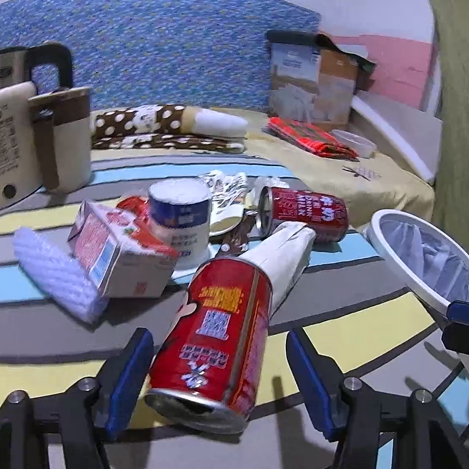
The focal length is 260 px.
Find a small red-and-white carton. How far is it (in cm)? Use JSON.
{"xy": [117, 256], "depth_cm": 13.4}
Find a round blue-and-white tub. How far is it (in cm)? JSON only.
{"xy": [180, 218], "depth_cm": 17.7}
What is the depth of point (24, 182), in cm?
26.1
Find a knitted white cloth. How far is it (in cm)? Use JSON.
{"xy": [55, 272], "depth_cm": 15.1}
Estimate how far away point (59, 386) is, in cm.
11.8
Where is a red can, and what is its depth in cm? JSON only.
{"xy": [220, 340], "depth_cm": 10.7}
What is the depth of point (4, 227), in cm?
22.0
